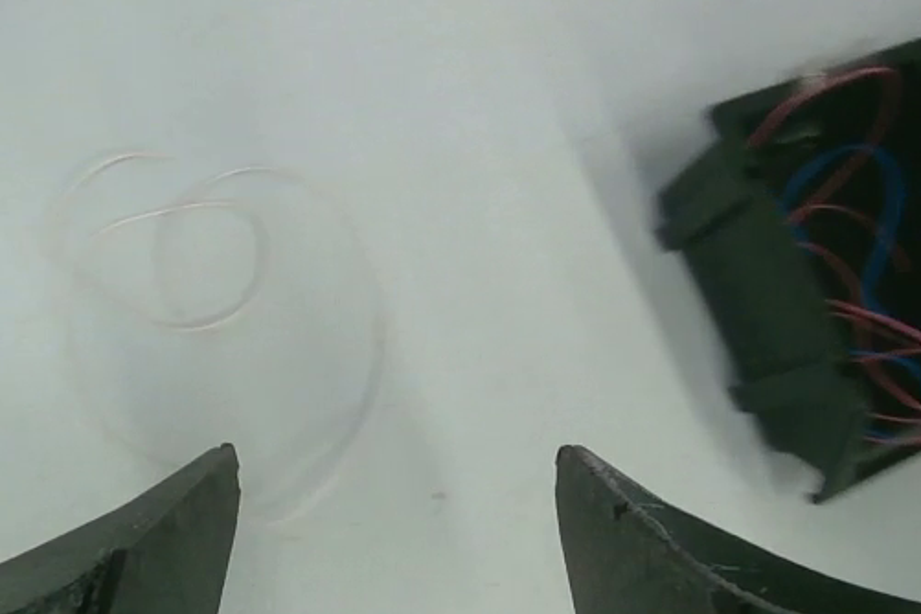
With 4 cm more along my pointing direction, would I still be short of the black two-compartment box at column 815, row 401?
Yes
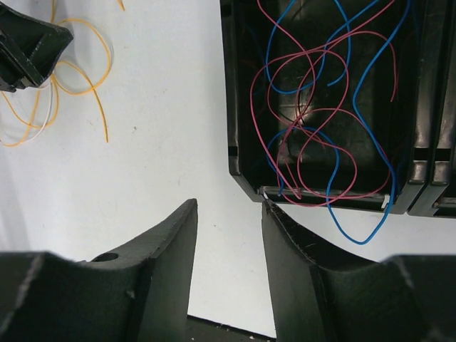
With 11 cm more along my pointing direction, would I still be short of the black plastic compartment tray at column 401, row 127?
No
